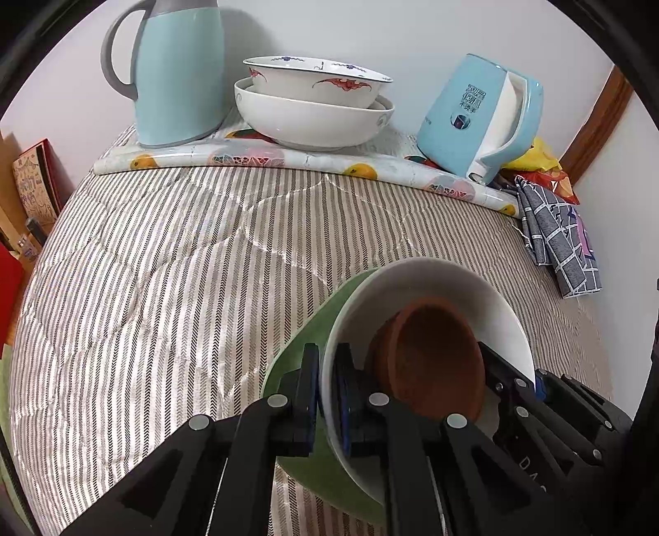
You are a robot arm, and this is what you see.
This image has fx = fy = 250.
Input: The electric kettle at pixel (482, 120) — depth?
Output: That's 0.237 m.
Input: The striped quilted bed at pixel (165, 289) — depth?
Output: That's 0.163 m.
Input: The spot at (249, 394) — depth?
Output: That's 0.143 m.
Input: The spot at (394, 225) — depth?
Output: That's 0.242 m.
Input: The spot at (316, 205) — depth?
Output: That's 0.234 m.
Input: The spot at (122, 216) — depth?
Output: That's 0.183 m.
